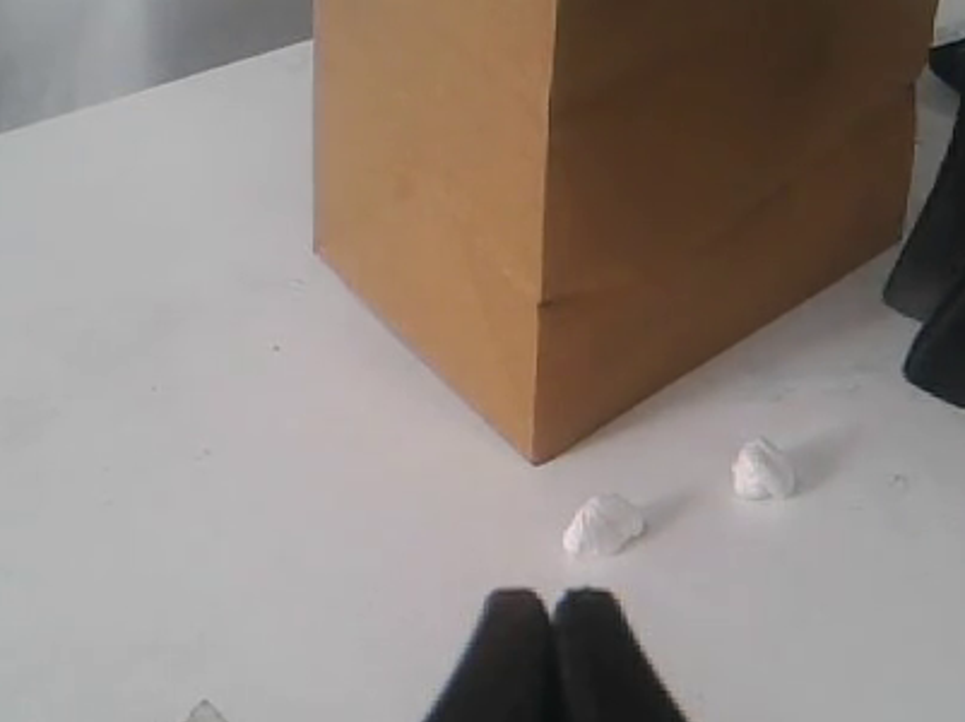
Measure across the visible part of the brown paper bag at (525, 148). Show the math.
True span: about 23.1 cm
Opposite edges: (318, 148), (910, 148)
Span in pixels = 910 - 318 = 592 px
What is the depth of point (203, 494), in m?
0.415
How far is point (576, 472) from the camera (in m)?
0.405
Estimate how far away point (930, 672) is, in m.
0.320
